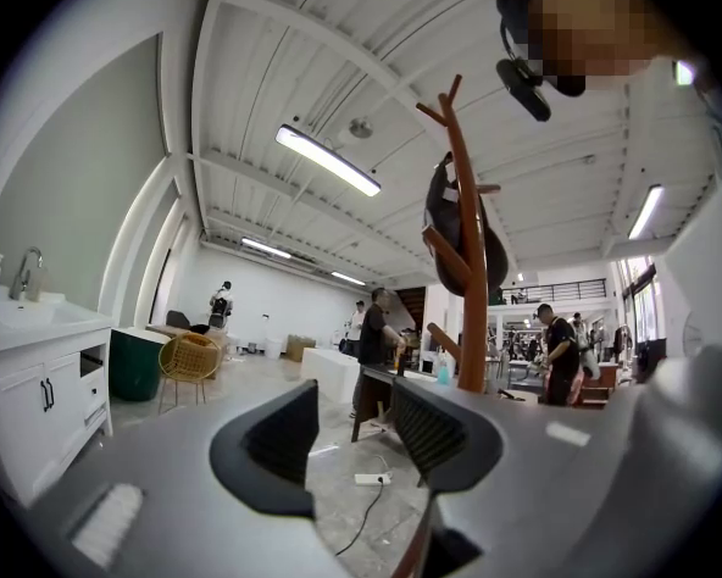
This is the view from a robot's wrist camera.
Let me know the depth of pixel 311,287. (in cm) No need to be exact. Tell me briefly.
Pixel 311,287 is at a depth of 509 centimeters.
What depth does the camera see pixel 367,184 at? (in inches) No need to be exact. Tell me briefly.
The z-distance from the camera to pixel 367,184 is 69 inches.
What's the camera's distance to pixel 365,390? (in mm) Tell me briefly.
The camera sees pixel 365,390 at a depth of 1490 millimeters.
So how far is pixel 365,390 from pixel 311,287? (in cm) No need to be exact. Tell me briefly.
The distance from pixel 365,390 to pixel 311,287 is 399 centimeters.
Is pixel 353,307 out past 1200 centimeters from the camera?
no
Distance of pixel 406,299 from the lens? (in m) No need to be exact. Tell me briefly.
Pixel 406,299 has a depth from the camera of 5.55 meters.
